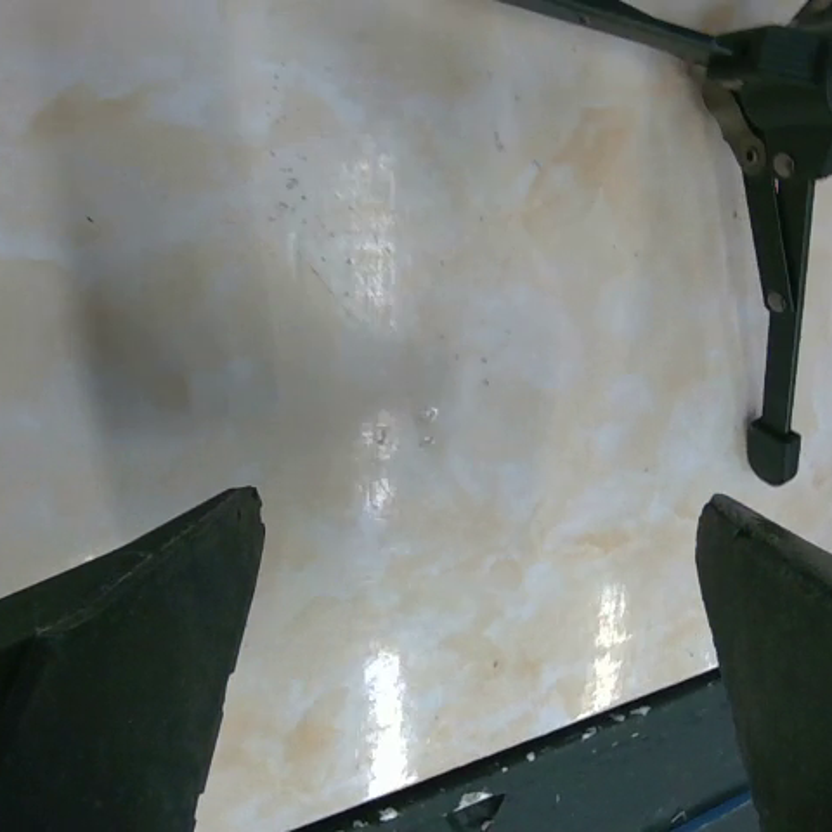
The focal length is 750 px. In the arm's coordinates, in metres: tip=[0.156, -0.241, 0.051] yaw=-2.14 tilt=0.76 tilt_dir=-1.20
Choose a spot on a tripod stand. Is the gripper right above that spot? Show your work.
Tripod stand: at (808, 82)
Spot straight below the gripper: (387, 454)
Offset right in the image ~ 0.079 m
Offset up in the image ~ 0.085 m
Image right, in the arm's axes = (cos(yaw), sin(yaw)) = (cos(-2.14), sin(-2.14)) = (-0.539, -0.842)
Image up, in the arm's axes = (-sin(yaw), cos(yaw)) = (0.842, -0.539)
Move = offset right * image right + offset up * image up = 0.079 * (-0.539, -0.842) + 0.085 * (0.842, -0.539) = (0.029, -0.112) m
Goal = tip + move = (0.156, -0.241) + (0.029, -0.112) = (0.185, -0.353) m
Length of the move = sqrt(0.029**2 + (-0.112)**2) = 0.116 m
Lined up (within 0.02 m)? 0.116 >= 0.02, so no
